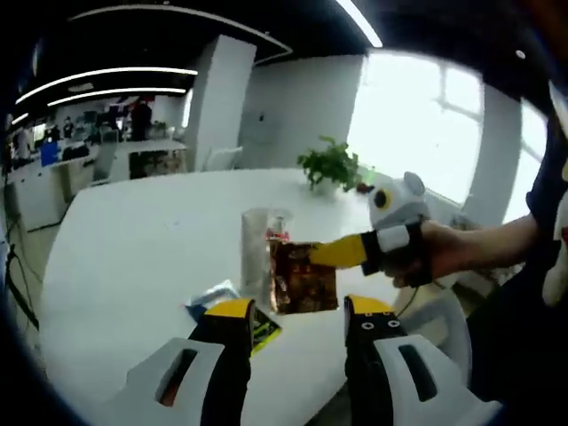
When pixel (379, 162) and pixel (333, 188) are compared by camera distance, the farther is pixel (379, 162).
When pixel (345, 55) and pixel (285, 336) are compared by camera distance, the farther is pixel (345, 55).
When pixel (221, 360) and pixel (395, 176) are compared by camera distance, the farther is pixel (395, 176).
